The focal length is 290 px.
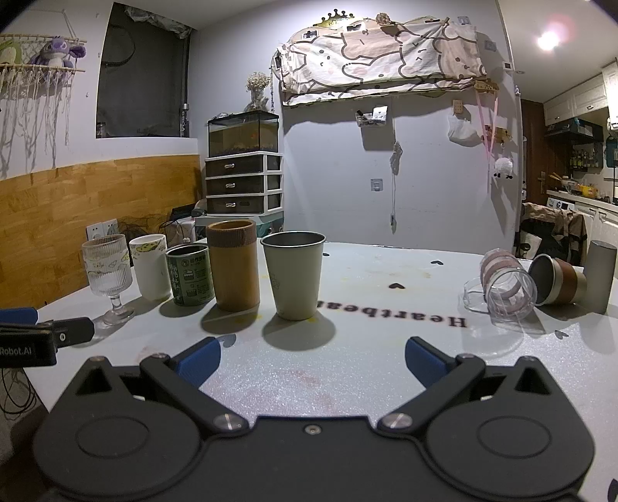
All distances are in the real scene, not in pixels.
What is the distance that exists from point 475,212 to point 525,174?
2335 millimetres

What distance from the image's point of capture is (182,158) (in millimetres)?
1388

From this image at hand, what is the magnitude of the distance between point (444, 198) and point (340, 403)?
1.134 metres

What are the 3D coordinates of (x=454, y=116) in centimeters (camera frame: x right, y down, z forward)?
(58.9, -64.8, 99.4)

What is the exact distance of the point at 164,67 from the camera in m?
1.180

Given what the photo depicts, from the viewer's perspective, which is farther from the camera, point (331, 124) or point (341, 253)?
point (331, 124)

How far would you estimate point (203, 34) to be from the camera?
1243 mm

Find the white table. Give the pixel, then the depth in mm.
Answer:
(386, 270), 543 mm

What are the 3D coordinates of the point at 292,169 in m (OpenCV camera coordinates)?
(-0.115, -0.483, 1.344)

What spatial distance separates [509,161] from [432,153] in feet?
1.140

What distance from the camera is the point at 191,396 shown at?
62 mm

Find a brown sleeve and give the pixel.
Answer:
(559, 279)

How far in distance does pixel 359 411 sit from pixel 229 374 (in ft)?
0.436

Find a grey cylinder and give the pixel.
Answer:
(600, 274)

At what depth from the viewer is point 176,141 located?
1332mm

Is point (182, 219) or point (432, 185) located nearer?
point (432, 185)

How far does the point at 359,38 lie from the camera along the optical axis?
99.2 centimetres

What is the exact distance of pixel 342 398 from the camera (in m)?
0.234

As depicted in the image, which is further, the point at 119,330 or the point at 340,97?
the point at 340,97

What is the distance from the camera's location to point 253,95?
1.181 m
